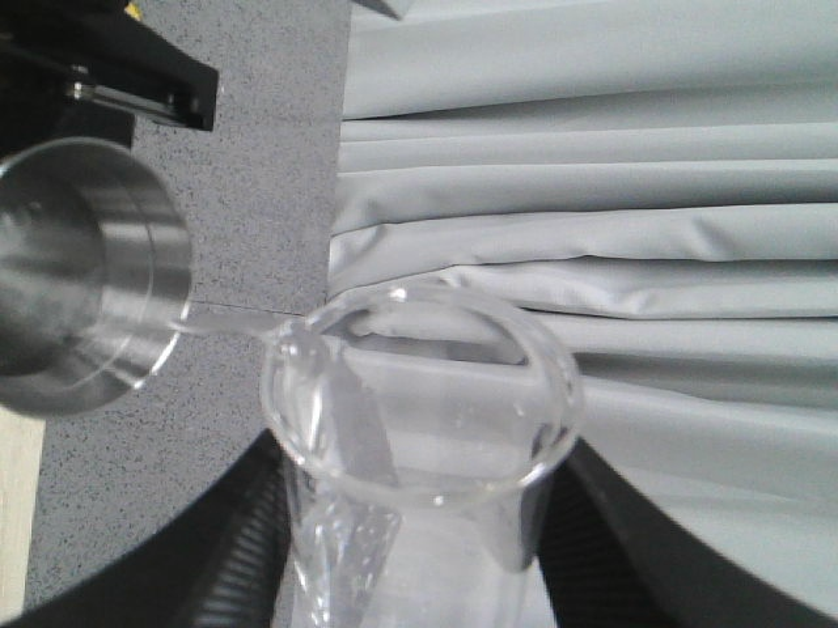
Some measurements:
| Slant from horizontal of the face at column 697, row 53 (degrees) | 89 deg |
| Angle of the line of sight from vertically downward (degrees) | 73 deg |
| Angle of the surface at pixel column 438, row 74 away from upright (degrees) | 1 deg |
